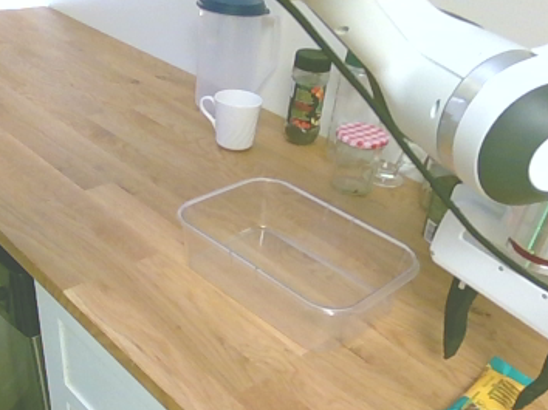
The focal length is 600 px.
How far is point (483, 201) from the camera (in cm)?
53.8
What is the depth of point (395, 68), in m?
0.44
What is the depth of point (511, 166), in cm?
37.3
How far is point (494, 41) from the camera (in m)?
0.41
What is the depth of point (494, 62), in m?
0.39
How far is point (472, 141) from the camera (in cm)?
38.3
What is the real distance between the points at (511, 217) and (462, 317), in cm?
13.7
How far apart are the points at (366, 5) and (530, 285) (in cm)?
27.2
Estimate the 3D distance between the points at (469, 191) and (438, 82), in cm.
16.5
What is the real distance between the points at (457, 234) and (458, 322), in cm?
9.3
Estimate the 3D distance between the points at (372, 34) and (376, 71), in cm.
3.7
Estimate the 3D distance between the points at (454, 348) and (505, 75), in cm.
31.5
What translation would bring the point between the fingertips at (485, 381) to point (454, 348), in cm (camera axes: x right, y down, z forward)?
-2.6, -3.1, 1.5
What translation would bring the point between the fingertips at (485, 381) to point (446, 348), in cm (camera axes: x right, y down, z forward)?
-3.3, -3.1, 1.6
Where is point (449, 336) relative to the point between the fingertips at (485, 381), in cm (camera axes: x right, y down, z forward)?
-3.3, -4.5, 0.8
